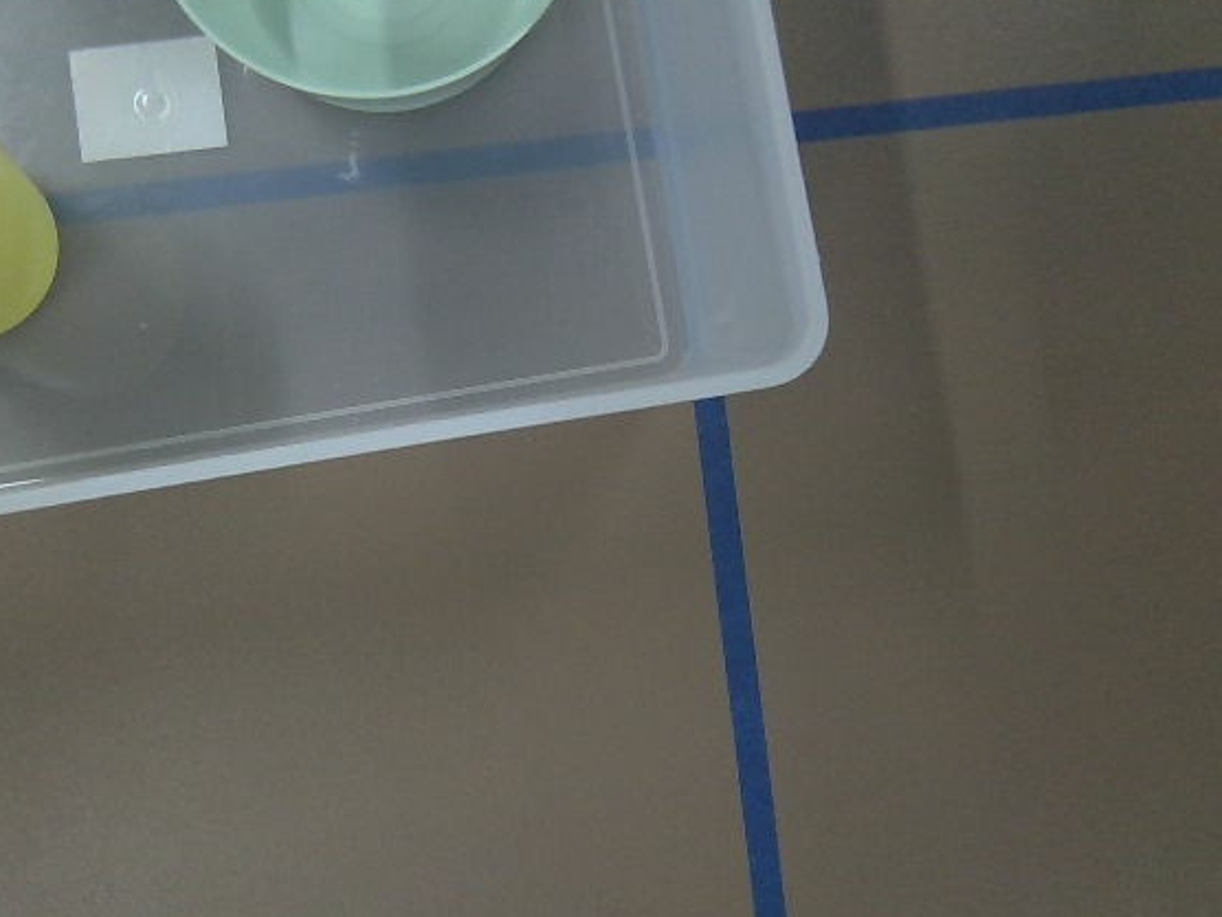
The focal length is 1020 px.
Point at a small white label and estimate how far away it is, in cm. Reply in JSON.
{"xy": [146, 97], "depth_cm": 31.2}
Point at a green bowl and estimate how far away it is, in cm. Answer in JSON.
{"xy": [359, 20], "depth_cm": 31.2}
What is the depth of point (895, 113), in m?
0.318
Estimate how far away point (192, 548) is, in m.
0.313
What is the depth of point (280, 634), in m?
0.314
